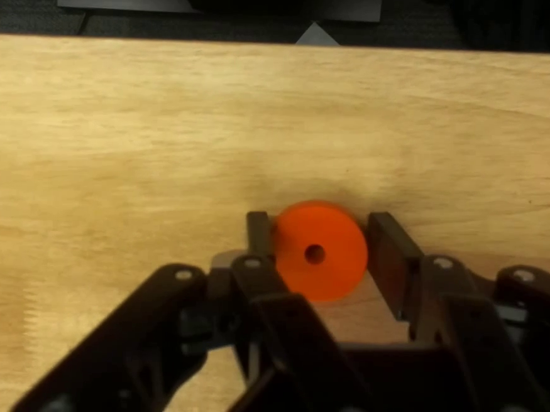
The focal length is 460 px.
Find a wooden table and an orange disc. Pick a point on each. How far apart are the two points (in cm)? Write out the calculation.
Wooden table: at (18, 117), depth ≈ 17.8 cm
Orange disc: at (334, 248), depth ≈ 16.3 cm
Gap across the image ≈ 12.8 cm
Depth gap = 17.8 - 16.3 = 1.5 cm
Distance = √(gap across the image² + depth gap²) = √(12.8² + 1.5²) = 12.9 cm
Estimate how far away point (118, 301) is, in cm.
18.6
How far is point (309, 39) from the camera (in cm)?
88.3
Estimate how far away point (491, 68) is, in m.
0.16
